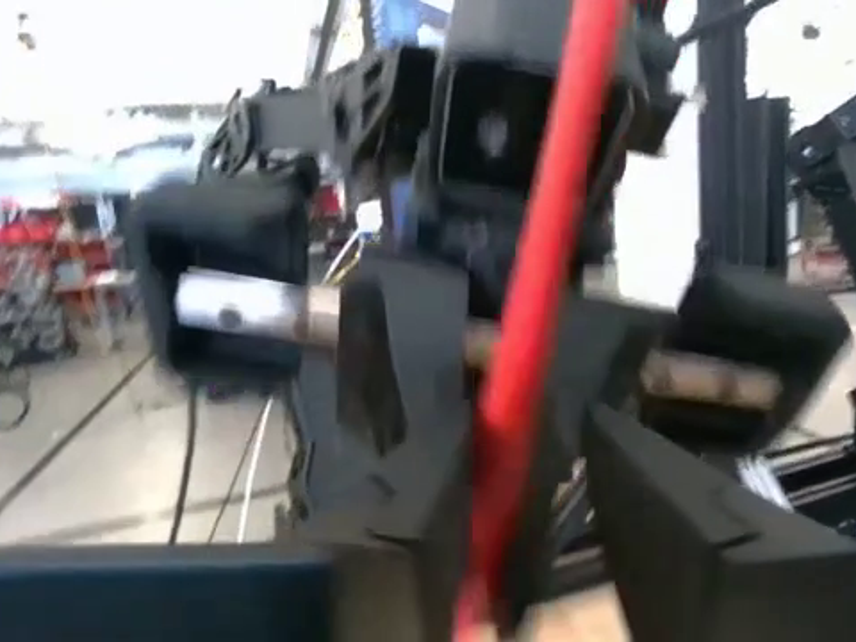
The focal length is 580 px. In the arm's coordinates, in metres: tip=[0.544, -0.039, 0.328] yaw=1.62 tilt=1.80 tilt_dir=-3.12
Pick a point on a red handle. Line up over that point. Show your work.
Red handle: pixel (526, 339)
Going straight down, the gripper lands at: (538, 483)
Offset right in the picture ≈ 0.001 m
Offset up in the picture ≈ -0.008 m (as if seen from straight overhead; perspective puts the point's pixel above the landing spot)
Picture right, in the arm's axes = (cos(yaw), sin(yaw)) = (cos(1.62), sin(1.62)) = (-0.049, 0.999)
Picture up, in the arm's axes = (-sin(yaw), cos(yaw)) = (-0.999, -0.049)
Move = offset right × picture right + offset up × picture up = 0.001 × (-0.049, 0.999) + (-0.008) × (-0.999, -0.049) = (0.008, 0.001) m
Target = tip + move = (0.544, -0.039) + (0.008, 0.001) = (0.552, -0.038) m
Length of the move = √(0.008² + 0.001²) = 0.008 m
Lined up already (within 0.02 m)? 0.008 < 0.02, so yes
